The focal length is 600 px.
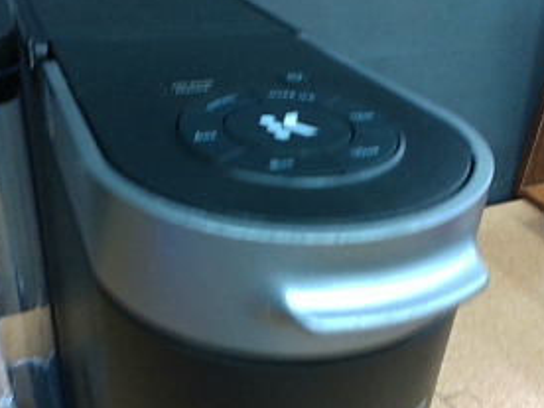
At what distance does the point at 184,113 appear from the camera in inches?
7.20

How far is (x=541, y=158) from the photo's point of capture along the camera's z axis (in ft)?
2.639

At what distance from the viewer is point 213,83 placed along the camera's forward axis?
0.211 m

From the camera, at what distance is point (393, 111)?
19.9 cm

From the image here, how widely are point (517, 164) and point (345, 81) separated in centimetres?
67.3

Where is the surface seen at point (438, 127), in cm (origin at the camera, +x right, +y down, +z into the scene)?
(5.3, -2.4, 19.0)

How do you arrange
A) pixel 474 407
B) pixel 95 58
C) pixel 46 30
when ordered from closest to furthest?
pixel 95 58
pixel 46 30
pixel 474 407

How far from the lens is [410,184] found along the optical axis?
0.506 feet

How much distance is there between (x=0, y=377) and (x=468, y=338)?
424mm

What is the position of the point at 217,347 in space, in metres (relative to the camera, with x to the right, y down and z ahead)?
(-0.013, 0.035, 0.146)

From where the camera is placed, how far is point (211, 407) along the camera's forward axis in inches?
6.12

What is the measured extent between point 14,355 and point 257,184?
9.37 inches

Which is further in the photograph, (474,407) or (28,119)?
(474,407)

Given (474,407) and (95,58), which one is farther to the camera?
(474,407)

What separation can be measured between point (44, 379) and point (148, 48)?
0.207m

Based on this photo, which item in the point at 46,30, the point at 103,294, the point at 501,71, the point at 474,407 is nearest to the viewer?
the point at 103,294

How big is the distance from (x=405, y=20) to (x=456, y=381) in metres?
0.370

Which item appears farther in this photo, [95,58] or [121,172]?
[95,58]

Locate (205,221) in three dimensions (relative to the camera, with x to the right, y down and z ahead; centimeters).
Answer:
(-1.5, 0.4, 13.4)

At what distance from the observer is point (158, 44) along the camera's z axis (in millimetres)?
249

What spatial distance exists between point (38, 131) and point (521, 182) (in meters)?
0.713

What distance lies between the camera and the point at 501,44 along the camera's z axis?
2.327 ft

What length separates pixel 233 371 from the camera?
14.8 centimetres
